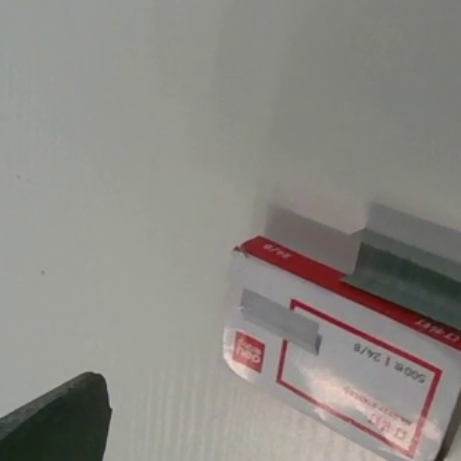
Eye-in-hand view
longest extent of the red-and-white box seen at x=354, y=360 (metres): 0.07
